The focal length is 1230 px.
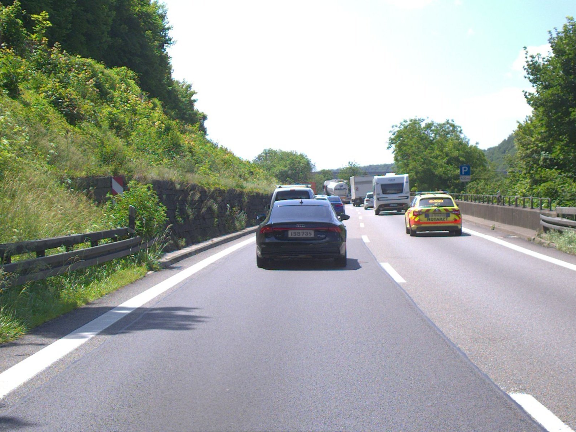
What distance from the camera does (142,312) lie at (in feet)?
52.7

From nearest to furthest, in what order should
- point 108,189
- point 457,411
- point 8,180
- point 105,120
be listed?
1. point 457,411
2. point 8,180
3. point 108,189
4. point 105,120

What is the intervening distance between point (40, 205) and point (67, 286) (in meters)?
4.83

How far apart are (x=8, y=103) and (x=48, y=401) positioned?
18.6 meters

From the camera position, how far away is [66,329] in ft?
46.0

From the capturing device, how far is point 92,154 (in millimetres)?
30889

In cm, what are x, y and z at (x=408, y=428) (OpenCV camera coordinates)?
(79, 139, 810)

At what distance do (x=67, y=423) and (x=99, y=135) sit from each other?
27.4 metres

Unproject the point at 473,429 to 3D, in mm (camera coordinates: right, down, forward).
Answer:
(1213, 1387, 8098)

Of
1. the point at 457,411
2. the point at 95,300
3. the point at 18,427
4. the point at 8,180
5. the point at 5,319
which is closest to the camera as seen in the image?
the point at 18,427

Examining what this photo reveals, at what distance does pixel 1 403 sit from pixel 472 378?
3.83 m

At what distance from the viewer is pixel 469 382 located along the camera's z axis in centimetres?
998

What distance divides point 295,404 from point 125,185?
754 inches

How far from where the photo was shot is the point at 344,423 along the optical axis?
27.1ft

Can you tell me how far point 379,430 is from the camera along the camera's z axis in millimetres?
8018

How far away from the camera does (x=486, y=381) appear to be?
33.3 ft

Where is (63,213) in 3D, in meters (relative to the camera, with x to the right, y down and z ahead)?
(-3.84, -0.05, 20.99)

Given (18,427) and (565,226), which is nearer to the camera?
(18,427)

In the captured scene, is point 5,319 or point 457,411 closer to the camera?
point 457,411

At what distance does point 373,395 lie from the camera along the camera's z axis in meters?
9.48

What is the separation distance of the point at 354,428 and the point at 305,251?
1625 centimetres

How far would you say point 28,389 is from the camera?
31.7ft
